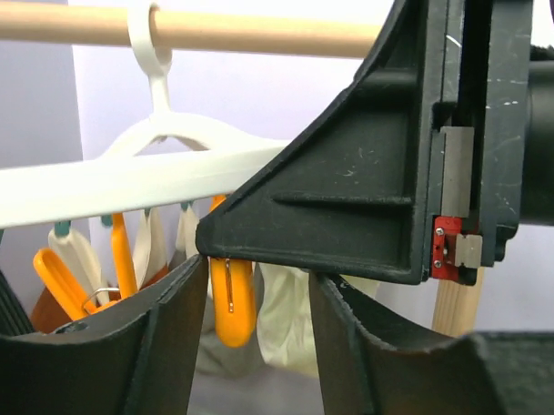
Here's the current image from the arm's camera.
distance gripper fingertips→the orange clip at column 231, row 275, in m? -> approximately 0.016 meters
